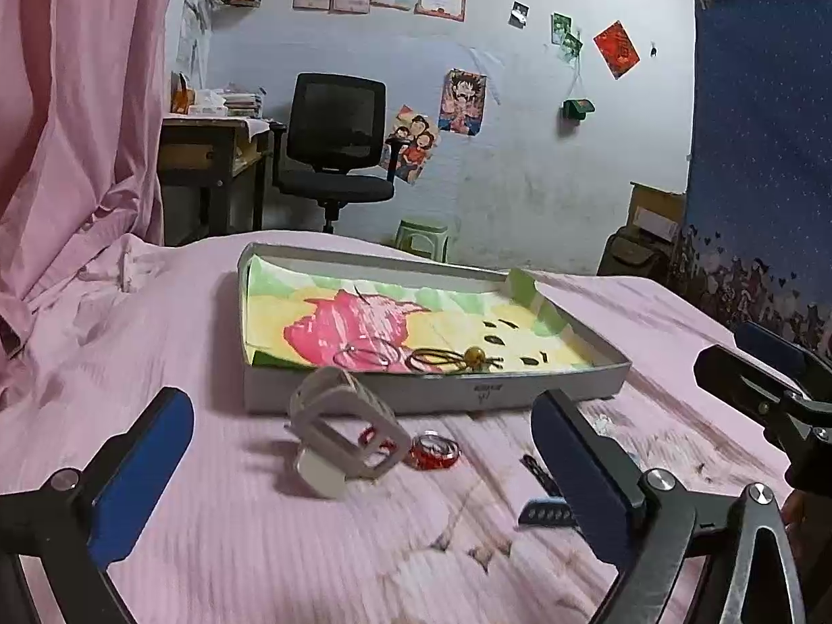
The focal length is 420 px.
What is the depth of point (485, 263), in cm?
247.0
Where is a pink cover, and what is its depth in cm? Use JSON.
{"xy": [416, 577], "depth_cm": 13.5}
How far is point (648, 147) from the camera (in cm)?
234.0
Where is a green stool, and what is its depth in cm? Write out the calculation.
Location: (423, 238)
Edge pixels: (398, 230), (447, 244)
Apparent size = √((447 − 398)² + (244 − 230)²) = 51 px
Real size ≈ 25.9 cm
Distance from the camera = focal length × real size ÷ apparent size = 420 × 25.9 ÷ 51 = 213.3 cm
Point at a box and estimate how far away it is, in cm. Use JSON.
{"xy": [266, 384], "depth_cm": 23.2}
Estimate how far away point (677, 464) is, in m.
0.232
